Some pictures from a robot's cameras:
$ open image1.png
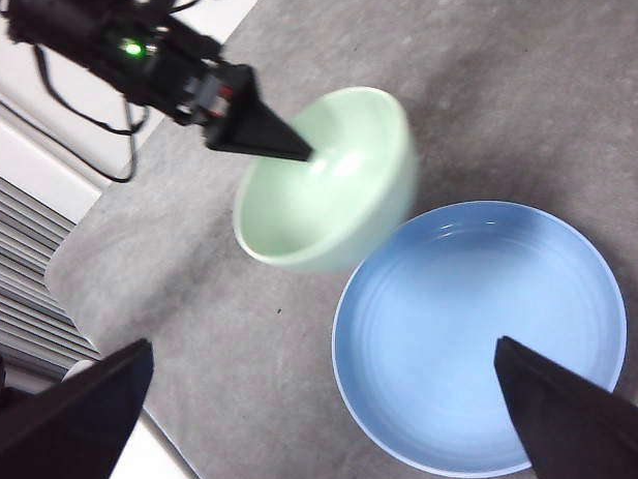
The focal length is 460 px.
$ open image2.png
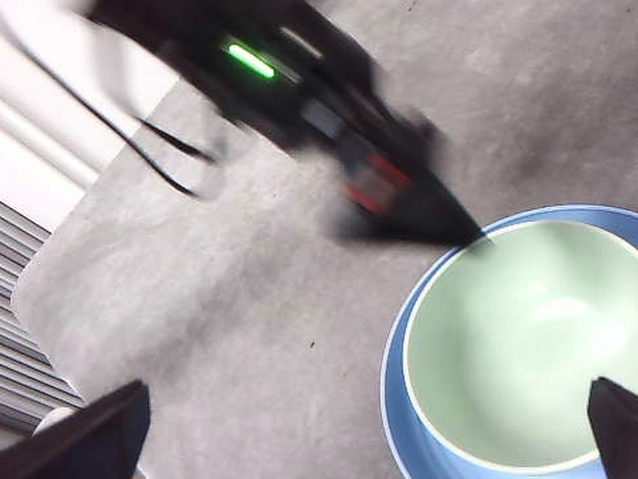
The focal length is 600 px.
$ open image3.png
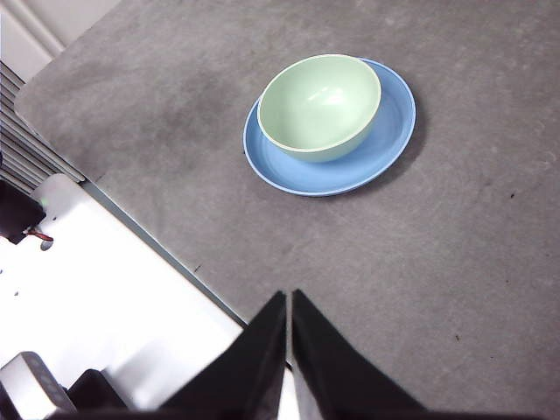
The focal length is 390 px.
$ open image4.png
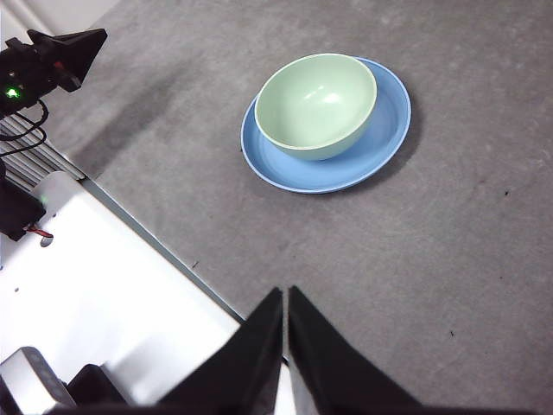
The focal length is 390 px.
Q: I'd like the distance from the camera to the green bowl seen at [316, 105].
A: Approx. 48.0 cm.
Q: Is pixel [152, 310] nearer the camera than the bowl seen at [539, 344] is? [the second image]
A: Nope.
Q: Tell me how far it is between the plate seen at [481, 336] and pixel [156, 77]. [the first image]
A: Approx. 28.7 cm.
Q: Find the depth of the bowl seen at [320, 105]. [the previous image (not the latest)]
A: Approx. 48.0 cm.
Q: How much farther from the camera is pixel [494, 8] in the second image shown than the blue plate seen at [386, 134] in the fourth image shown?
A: 9.8 cm.
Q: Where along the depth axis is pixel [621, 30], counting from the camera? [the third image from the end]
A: Approx. 43.9 cm.
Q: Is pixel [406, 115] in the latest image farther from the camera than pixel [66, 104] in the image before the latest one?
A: Nope.
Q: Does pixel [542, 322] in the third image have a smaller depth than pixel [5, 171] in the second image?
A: Yep.
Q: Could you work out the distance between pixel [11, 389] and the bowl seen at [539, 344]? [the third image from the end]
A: Approx. 131.8 cm.
